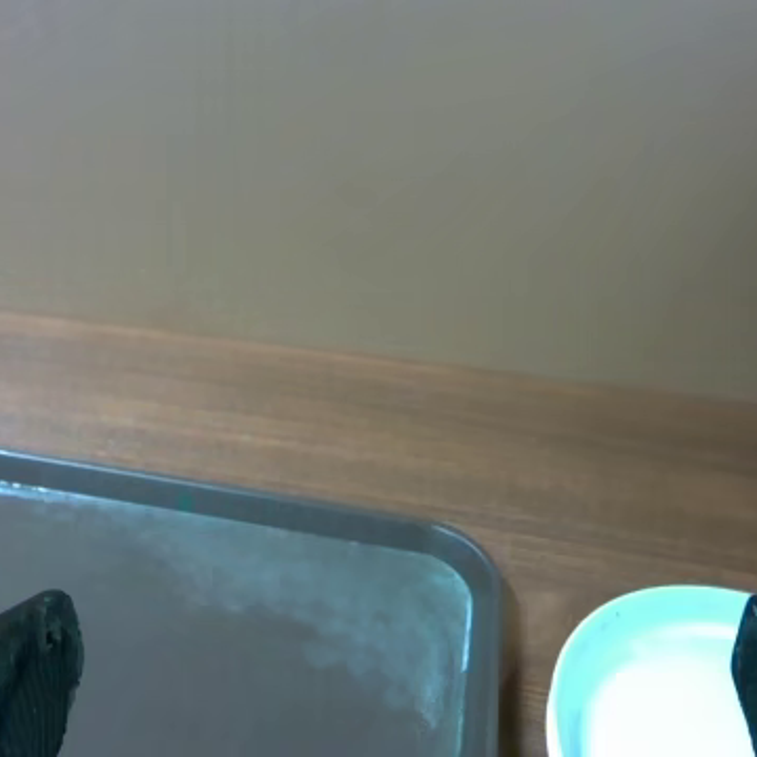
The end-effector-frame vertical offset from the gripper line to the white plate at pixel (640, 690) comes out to 0.188 metres down.
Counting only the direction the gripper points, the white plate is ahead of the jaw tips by 0.151 metres.
